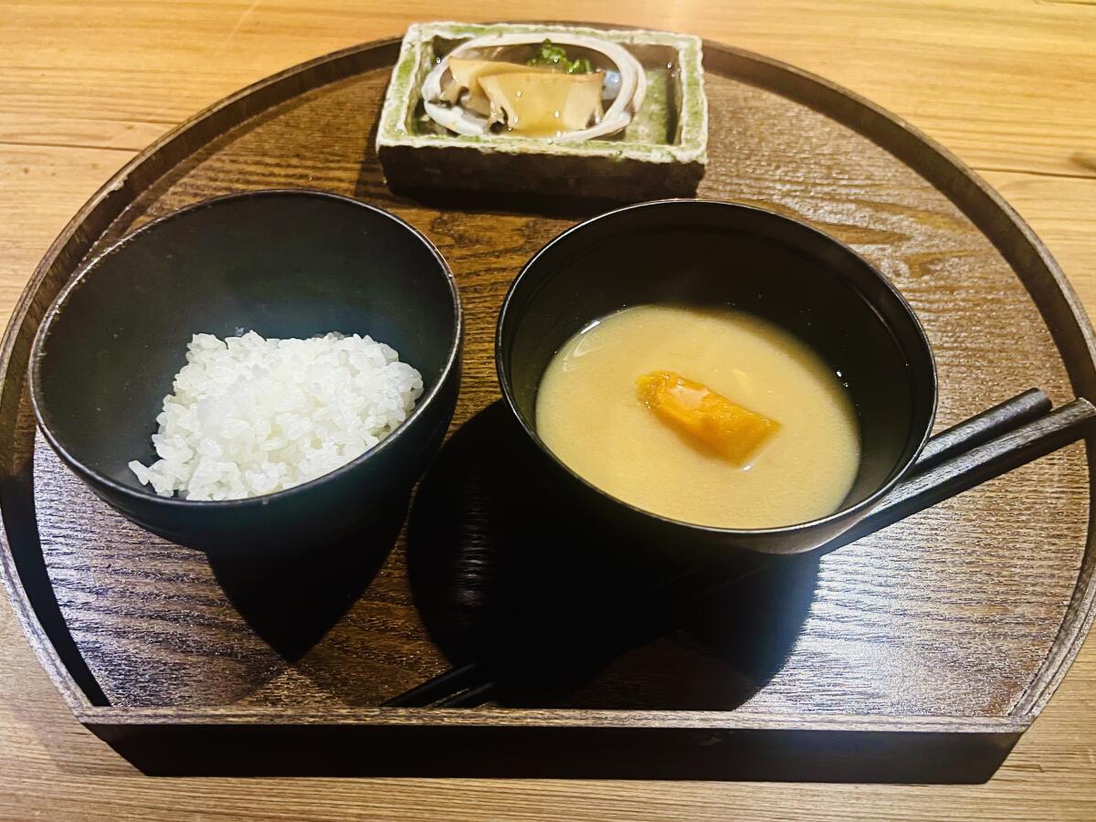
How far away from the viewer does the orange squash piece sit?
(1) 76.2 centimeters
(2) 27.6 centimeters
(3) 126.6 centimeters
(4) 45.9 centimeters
(2) 27.6 centimeters
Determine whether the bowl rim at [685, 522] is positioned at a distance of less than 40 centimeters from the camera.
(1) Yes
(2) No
(1) Yes
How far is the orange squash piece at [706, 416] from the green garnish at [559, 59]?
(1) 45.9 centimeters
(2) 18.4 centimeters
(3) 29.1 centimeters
(2) 18.4 centimeters
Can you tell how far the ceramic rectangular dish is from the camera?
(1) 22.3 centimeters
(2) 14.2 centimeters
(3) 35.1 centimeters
(3) 35.1 centimeters
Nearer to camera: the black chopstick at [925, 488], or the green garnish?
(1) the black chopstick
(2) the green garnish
(1) the black chopstick
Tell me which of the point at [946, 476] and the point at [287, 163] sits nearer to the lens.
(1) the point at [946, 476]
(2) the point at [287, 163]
(1) the point at [946, 476]
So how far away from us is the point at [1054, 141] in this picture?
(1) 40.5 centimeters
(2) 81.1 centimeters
(1) 40.5 centimeters
